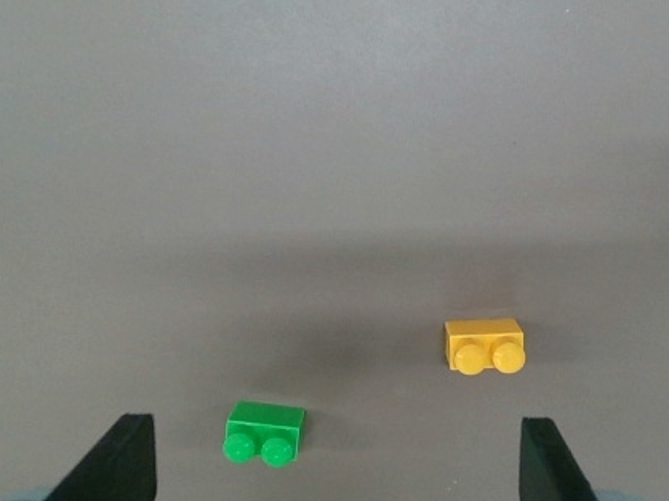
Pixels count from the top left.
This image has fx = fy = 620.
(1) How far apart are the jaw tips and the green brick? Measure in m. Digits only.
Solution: 0.399
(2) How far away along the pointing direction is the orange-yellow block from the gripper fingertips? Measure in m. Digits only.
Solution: 0.341
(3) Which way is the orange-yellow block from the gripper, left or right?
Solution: right
